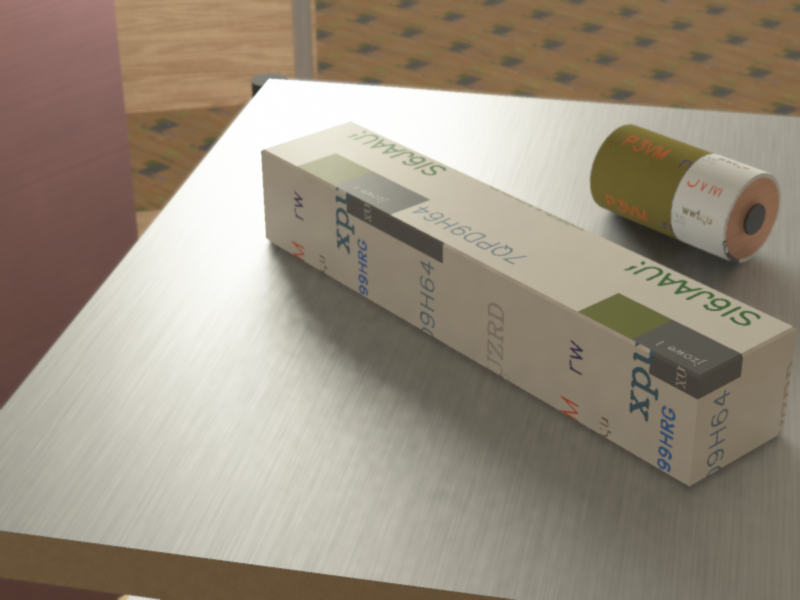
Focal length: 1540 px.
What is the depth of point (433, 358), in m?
0.49
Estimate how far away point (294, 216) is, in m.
0.54
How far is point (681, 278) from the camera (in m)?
0.46
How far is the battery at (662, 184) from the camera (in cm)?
54.5
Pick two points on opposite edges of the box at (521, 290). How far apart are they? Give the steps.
True size ≈ 5.4 cm
Opposite edges: (486, 366), (556, 216)
Apparent size = √((556 − 486)² + (366 − 216)²) = 166 px
